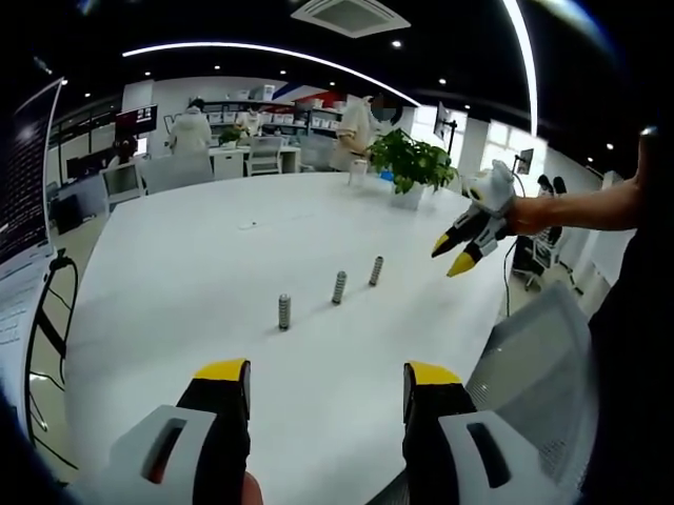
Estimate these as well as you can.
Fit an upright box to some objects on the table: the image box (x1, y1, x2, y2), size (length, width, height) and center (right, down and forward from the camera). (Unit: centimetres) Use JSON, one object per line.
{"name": "metal spring", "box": [279, 294, 291, 330], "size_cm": [1.1, 0.9, 5.7], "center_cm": [-6.9, 8.2, 27.7]}

